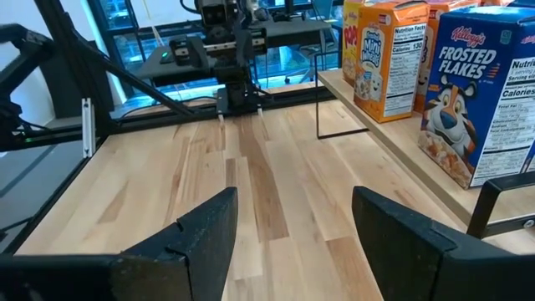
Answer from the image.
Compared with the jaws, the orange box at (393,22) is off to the right.
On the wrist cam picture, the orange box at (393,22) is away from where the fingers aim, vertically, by eighty millimetres up.
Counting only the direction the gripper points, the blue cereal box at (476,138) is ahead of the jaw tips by eighty-seven millimetres.
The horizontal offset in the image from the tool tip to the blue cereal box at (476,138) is one hundred thirty-five millimetres to the right.
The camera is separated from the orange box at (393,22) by two hundred sixty millimetres.
